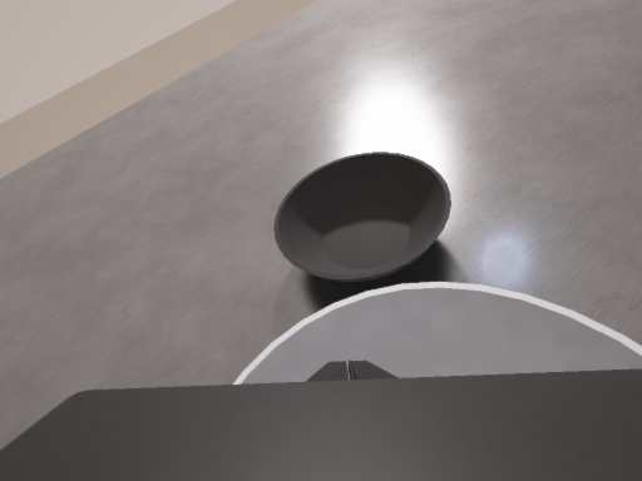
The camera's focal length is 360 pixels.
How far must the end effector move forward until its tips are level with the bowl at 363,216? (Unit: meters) 0.141 m
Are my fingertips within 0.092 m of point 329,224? no
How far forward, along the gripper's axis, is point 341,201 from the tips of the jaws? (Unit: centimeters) 15.3 cm
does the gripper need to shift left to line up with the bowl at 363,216 no
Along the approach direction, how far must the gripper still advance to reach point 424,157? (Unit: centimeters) 17.8 cm
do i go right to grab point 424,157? yes
